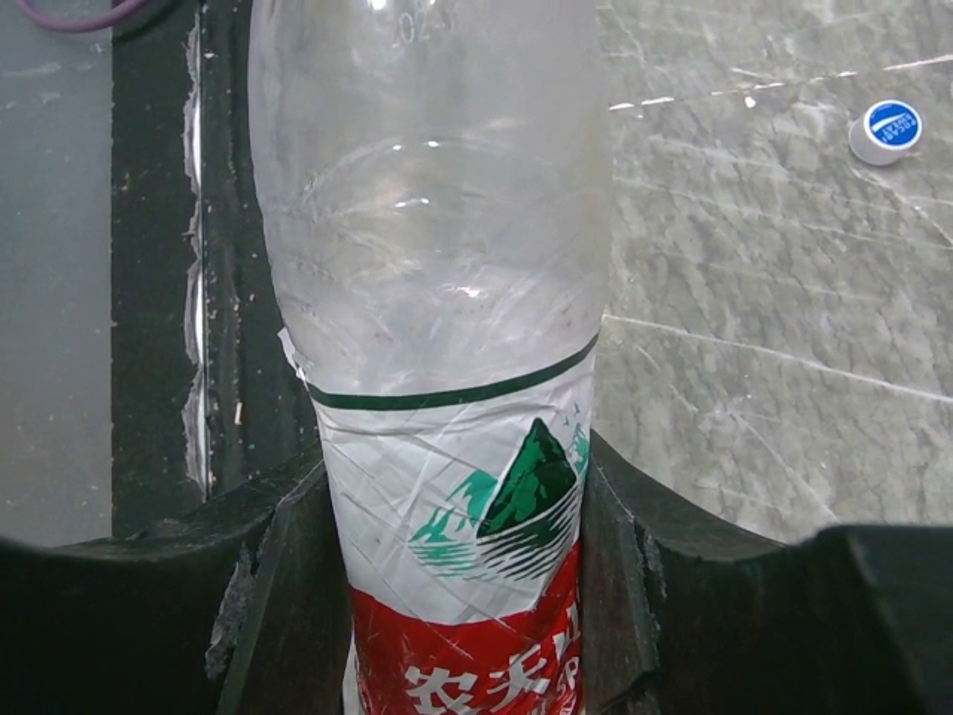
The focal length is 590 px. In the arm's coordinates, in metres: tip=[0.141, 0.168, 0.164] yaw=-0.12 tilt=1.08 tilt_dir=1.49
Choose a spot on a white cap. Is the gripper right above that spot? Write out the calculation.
White cap: at (888, 130)
Going straight down, the gripper lands at: (466, 427)
Gap right in the image: about 0.203 m
Gap up in the image: about 0.163 m
Image right, in the arm's axes = (cos(yaw), sin(yaw)) = (cos(-0.12), sin(-0.12)) = (0.993, -0.120)
Image up, in the arm's axes = (-sin(yaw), cos(yaw)) = (0.120, 0.993)
Move = gap right * image right + gap up * image up = 0.203 * (0.993, -0.120) + 0.163 * (0.120, 0.993) = (0.221, 0.137) m
New position = tip + move = (0.141, 0.168) + (0.221, 0.137) = (0.362, 0.305) m
Length of the move = sqrt(0.221^2 + 0.137^2) = 0.260 m
Lined up (within 0.02 m)? 0.260 >= 0.02, so no
